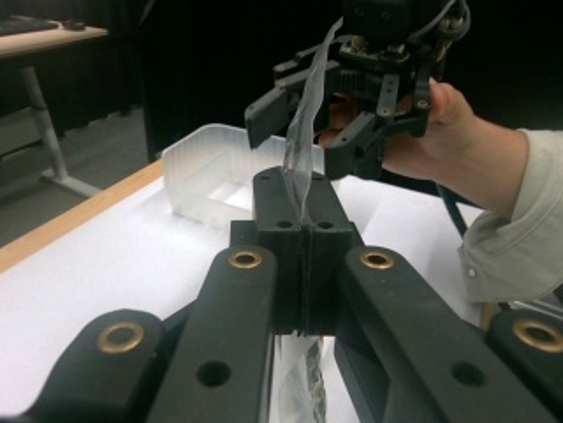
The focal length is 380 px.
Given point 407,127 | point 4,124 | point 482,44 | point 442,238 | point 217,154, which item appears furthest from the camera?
point 4,124

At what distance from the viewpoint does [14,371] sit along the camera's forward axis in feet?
1.115

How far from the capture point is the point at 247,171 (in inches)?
24.68

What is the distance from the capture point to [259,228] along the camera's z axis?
8.6cm

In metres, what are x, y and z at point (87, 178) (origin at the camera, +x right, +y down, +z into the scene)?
(-1.010, -0.169, 1.928)

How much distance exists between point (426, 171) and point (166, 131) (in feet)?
4.487

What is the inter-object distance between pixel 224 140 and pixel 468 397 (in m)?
0.591

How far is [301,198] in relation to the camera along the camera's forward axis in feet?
0.326

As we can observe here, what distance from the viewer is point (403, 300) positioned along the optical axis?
6.6 centimetres

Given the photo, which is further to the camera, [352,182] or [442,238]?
[352,182]

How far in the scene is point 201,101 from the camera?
1.368 meters

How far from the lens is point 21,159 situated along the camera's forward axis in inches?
81.60

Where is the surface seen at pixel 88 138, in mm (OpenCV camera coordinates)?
(-1235, -468, 2379)

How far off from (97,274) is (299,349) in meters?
0.417

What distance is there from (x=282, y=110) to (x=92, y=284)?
0.325 metres

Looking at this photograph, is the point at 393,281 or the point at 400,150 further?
the point at 400,150

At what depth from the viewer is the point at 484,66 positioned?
0.765 metres
